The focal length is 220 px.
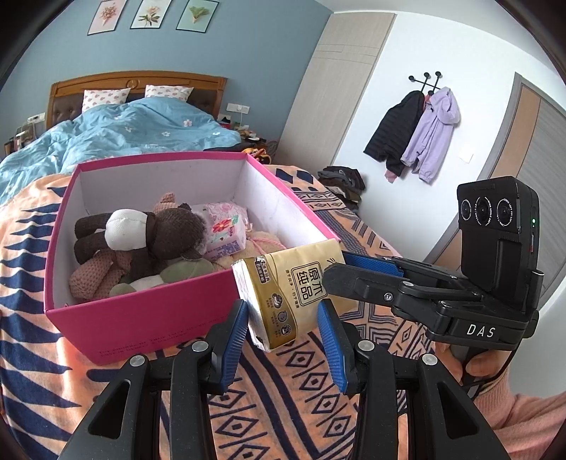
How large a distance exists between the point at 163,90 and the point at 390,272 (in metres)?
1.99

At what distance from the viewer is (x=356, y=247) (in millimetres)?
452

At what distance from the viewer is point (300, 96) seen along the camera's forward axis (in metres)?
1.96

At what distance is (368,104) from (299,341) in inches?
74.91

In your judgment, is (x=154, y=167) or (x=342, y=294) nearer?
(x=342, y=294)

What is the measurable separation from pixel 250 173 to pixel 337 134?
1739mm

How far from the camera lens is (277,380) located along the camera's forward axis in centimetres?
20.4

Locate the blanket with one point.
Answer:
[283, 407]

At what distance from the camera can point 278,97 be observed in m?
1.95

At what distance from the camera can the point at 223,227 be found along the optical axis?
0.27 m

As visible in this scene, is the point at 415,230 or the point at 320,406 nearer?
the point at 320,406

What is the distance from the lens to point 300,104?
1993 millimetres

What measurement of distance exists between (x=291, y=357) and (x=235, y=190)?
312mm

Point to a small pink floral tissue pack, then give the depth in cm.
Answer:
(226, 234), 25.2 cm

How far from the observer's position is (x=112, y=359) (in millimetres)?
141

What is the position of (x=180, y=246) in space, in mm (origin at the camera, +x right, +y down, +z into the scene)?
(-104, -4, 201)

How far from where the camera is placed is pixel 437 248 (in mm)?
1229

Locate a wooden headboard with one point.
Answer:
(138, 80)

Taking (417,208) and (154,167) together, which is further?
(417,208)

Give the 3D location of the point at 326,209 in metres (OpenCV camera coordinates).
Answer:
(0.106, -0.103, 0.541)
